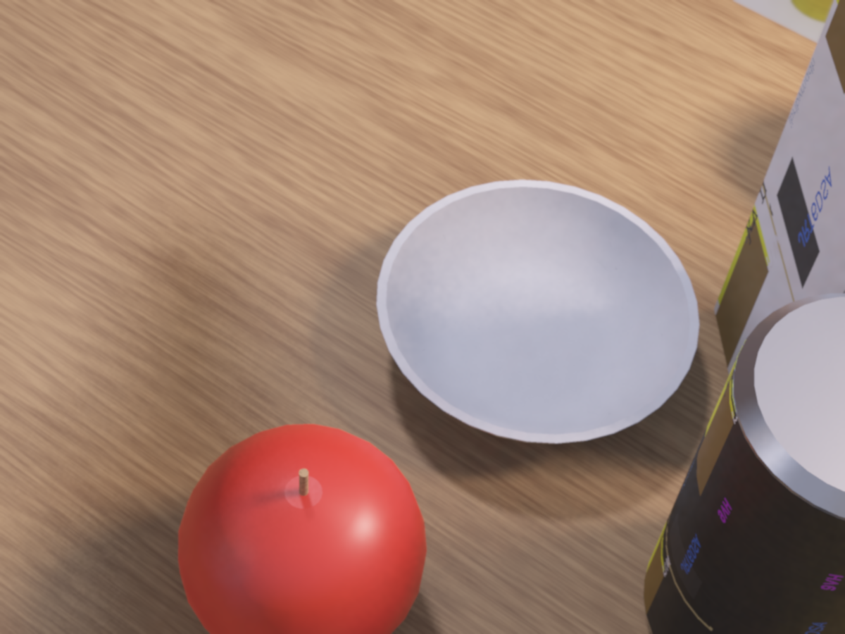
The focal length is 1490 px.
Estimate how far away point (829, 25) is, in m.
0.41
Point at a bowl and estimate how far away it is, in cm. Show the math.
Position in the image: (537, 311)
Edges: (378, 278), (696, 345)
Size in pixels = √((696 − 378)² + (345 − 278)²) = 325 px
Actual size ≈ 10.5 cm
Distance from the camera = focal length × actual size / size in pixels = 1490 × 10.5 / 325 = 48.1 cm
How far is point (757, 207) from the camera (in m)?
0.47
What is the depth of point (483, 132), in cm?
56.0
